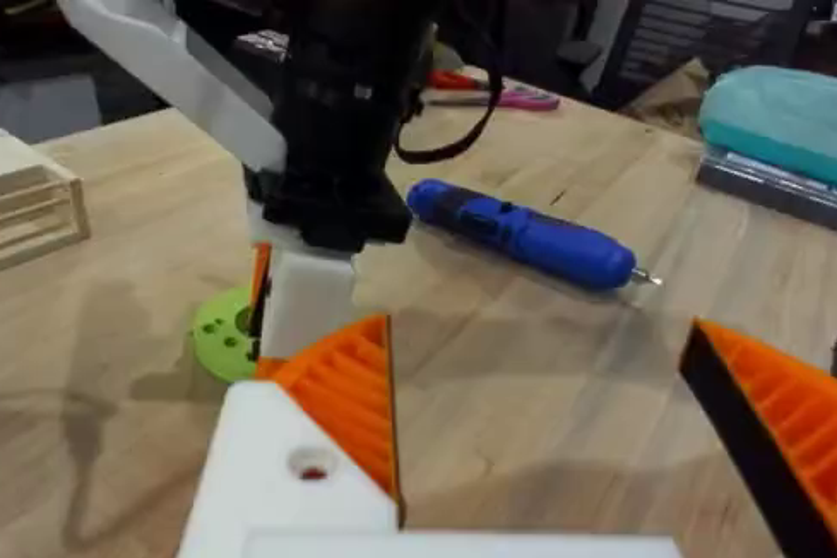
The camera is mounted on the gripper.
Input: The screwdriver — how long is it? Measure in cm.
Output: 20.6 cm.
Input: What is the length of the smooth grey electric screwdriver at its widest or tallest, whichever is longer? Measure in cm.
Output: Not in view.
